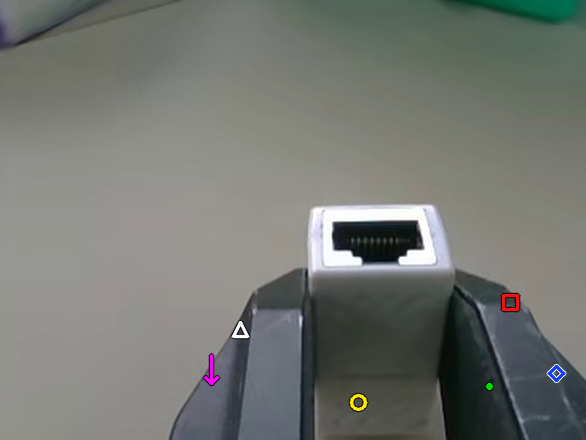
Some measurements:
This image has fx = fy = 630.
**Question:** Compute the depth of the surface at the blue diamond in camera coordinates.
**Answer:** 2.6 inches

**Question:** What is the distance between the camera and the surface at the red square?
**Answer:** 3.1 inches

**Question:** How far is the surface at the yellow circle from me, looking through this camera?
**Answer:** 3.8 inches

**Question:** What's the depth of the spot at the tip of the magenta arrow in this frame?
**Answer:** 2.7 inches

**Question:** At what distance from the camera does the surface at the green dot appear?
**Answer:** 2.6 inches

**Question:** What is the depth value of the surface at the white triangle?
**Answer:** 3.0 inches

